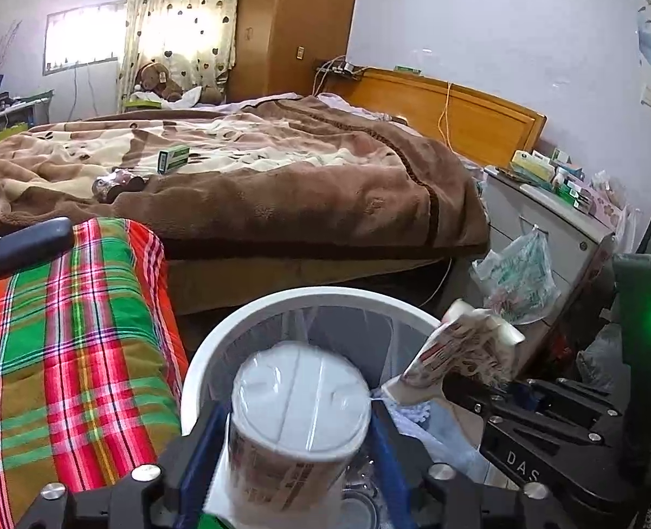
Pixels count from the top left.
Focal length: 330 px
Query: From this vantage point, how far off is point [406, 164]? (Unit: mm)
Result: 958 mm.
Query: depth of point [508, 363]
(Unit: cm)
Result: 16.1 cm from the camera.
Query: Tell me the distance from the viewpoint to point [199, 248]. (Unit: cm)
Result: About 56.5 cm.
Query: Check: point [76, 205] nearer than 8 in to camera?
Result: Nope.
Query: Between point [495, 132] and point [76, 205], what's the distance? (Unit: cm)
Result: 135.4 cm
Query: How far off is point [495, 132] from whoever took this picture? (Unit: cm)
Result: Depth: 112.2 cm.
